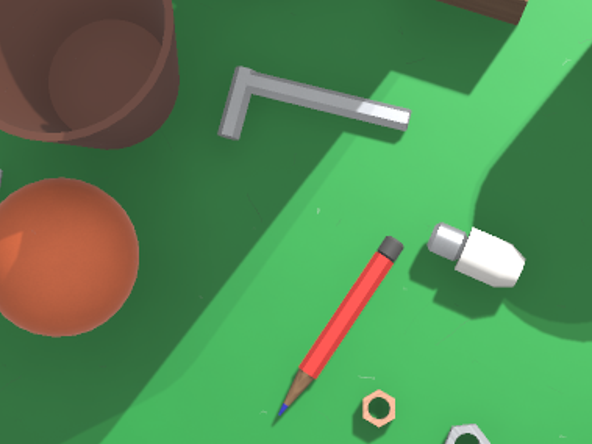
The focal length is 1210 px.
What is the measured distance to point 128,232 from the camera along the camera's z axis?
0.470 m

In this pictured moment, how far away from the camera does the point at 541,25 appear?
1.665ft

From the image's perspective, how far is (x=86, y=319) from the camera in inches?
18.21

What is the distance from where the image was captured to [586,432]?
19.24 inches

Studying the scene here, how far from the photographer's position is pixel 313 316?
500 millimetres

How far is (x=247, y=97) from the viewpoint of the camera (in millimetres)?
506

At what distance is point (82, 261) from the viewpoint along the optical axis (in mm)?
450

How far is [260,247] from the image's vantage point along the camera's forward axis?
50.5cm
